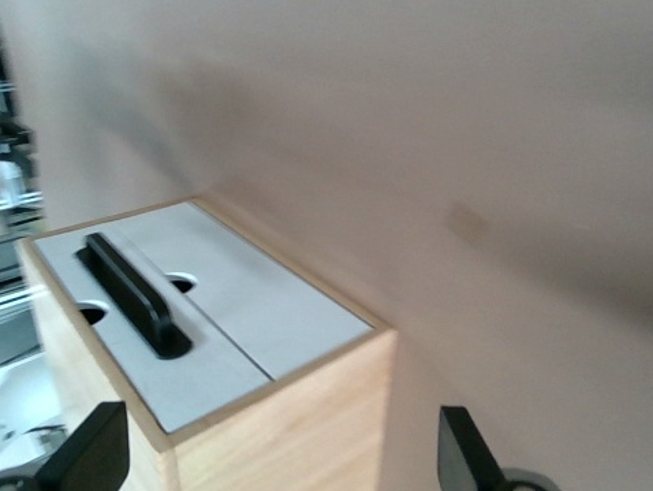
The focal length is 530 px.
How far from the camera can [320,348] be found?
0.410m

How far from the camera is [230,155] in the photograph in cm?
55.8

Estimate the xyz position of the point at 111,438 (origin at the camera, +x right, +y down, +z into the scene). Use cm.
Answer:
(-5.7, 5.1, 14.0)

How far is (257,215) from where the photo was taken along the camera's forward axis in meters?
0.552

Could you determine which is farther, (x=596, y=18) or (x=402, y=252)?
(x=402, y=252)

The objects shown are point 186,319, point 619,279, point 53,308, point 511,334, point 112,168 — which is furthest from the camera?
point 112,168

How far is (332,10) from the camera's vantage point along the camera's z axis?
383mm

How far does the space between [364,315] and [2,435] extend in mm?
651

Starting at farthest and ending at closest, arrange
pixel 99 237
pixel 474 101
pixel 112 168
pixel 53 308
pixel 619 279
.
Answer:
pixel 112 168, pixel 99 237, pixel 53 308, pixel 474 101, pixel 619 279

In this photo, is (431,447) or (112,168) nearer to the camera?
(431,447)

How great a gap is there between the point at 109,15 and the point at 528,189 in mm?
626

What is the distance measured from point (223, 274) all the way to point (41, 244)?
0.648ft

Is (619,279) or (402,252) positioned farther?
(402,252)

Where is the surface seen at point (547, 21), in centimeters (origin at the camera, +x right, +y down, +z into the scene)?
(11.5, -11.7, 26.9)

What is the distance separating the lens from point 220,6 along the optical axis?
48.9 cm

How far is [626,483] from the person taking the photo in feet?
1.039

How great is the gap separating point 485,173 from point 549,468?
0.663 ft

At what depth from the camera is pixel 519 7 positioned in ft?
0.913

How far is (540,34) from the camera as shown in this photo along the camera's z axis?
0.275 meters

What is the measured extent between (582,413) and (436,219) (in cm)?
15.1

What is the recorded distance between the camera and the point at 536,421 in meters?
0.354

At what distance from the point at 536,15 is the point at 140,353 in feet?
1.122

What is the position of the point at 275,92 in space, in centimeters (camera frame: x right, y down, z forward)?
(-4.6, -13.7, 46.6)
